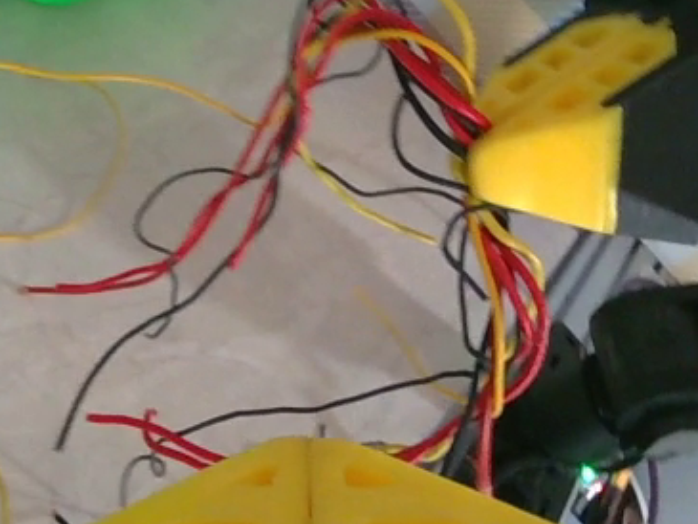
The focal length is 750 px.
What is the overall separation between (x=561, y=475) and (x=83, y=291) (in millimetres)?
320

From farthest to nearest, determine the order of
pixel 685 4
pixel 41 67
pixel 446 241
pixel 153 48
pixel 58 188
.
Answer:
pixel 446 241 > pixel 153 48 > pixel 41 67 > pixel 58 188 > pixel 685 4

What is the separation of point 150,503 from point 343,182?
473 mm

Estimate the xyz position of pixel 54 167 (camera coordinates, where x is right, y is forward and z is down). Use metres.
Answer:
(-0.163, 0.402, -0.052)

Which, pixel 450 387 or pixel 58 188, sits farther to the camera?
pixel 450 387

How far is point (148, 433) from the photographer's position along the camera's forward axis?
0.363m

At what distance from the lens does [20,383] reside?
0.338 metres

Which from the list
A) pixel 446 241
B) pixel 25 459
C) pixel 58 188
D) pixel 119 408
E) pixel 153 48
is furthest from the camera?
pixel 446 241

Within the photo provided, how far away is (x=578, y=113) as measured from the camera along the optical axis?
183 millimetres

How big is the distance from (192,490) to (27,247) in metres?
0.328

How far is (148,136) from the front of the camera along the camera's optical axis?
0.453 m

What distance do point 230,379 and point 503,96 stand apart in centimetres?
25.3

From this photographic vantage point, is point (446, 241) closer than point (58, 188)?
No

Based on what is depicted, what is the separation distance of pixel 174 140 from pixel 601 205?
33.1 centimetres

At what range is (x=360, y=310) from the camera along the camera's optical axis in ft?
1.602

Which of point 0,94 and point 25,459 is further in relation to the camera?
point 0,94

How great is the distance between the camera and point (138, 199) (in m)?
0.427

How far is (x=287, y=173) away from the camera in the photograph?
51.2cm

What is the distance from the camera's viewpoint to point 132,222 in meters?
0.416

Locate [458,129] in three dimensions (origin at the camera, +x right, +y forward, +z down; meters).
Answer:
(0.028, 0.195, -0.035)

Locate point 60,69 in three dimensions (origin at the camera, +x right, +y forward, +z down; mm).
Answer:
(-175, 437, -116)

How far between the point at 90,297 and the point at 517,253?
0.248 metres

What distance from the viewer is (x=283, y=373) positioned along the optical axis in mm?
429
